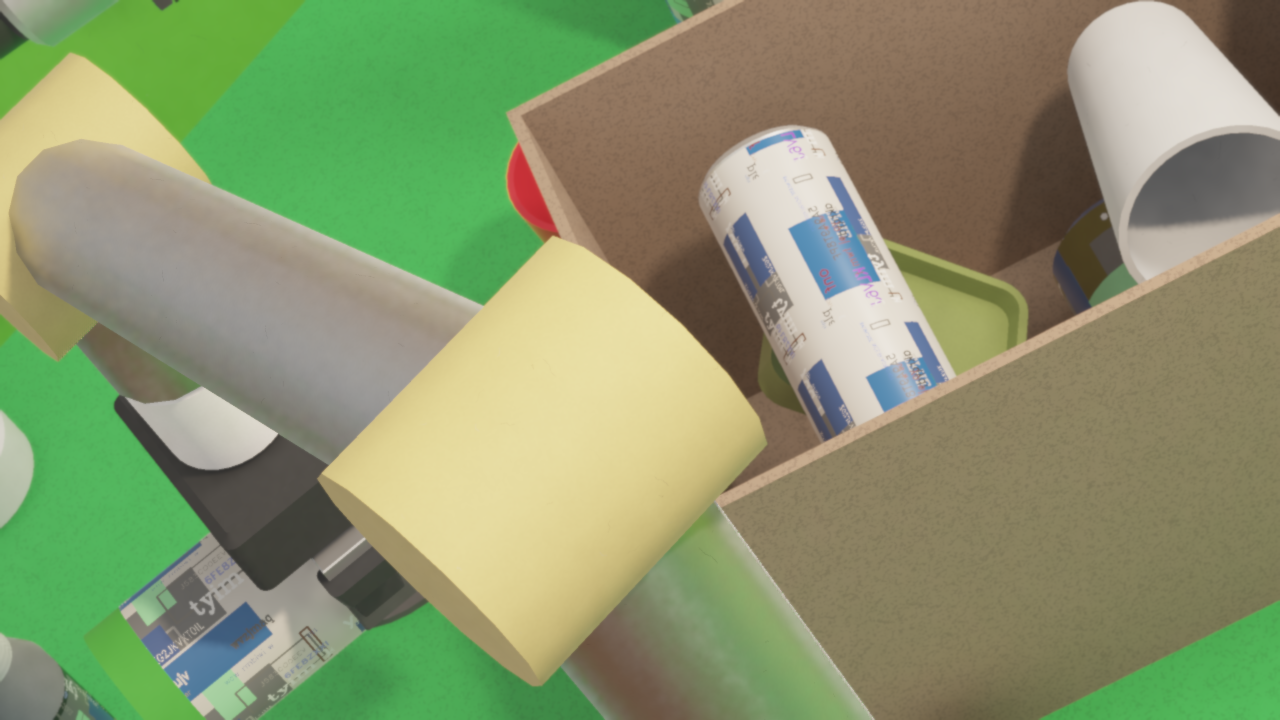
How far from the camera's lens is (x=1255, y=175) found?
1097mm

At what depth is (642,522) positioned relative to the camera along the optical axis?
0.57 meters

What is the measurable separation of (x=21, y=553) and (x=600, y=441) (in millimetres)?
850

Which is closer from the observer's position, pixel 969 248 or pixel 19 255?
pixel 19 255

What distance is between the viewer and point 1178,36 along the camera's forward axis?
109.8 centimetres

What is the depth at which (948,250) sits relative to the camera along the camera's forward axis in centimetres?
124.6

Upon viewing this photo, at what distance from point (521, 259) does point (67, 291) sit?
57.5cm

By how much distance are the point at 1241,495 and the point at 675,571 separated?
53.7 centimetres

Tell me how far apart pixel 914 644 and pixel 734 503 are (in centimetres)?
13.2

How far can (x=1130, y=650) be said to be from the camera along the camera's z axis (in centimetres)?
113.9

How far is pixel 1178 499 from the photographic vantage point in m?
1.07

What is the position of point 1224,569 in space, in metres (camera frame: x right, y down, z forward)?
(0.215, 0.077, 1.118)

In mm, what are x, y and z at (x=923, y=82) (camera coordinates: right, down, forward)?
(109, -107, 1165)

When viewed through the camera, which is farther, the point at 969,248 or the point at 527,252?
the point at 527,252

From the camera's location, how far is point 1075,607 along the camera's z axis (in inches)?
43.43

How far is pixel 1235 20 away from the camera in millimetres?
1199

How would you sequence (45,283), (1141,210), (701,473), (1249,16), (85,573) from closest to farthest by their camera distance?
(701,473), (45,283), (1141,210), (1249,16), (85,573)

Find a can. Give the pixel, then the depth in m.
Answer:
[820,279], 1.066 m
